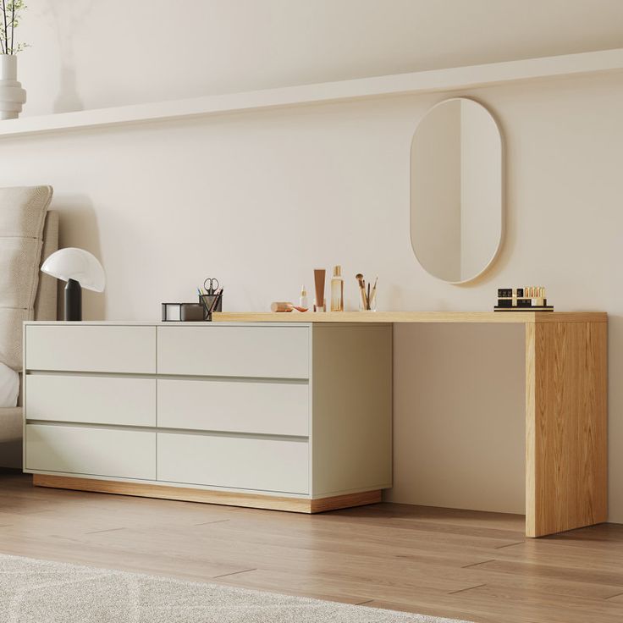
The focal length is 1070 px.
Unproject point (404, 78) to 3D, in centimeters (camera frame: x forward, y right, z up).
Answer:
(417, 36, 91)

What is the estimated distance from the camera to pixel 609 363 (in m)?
3.82

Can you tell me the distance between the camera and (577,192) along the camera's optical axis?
12.8ft

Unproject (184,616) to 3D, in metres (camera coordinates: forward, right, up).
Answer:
(2.44, -0.29, -0.69)

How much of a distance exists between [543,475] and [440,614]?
1.09 m

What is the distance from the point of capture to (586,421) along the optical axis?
371 cm

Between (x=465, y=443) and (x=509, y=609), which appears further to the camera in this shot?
(x=465, y=443)

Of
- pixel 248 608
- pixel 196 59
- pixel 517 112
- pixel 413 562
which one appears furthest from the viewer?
pixel 196 59

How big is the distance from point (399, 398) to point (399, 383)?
0.20 ft

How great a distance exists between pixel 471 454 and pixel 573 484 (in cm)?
54

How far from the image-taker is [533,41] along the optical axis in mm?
4012

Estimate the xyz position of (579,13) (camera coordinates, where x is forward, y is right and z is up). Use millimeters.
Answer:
(3924, 979, 1090)

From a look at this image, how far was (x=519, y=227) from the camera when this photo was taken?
4.01 meters

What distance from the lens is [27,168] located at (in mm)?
5359

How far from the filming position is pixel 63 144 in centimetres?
522

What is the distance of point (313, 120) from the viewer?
14.7 ft

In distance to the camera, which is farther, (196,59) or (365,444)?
(196,59)

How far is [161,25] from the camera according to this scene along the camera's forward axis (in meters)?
4.95

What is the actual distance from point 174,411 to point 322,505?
0.71m

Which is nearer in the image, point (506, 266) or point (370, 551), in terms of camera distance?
point (370, 551)

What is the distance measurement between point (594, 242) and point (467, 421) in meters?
0.84

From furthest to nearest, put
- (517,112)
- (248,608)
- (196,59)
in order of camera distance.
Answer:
(196,59)
(517,112)
(248,608)

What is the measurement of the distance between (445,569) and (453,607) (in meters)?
0.44
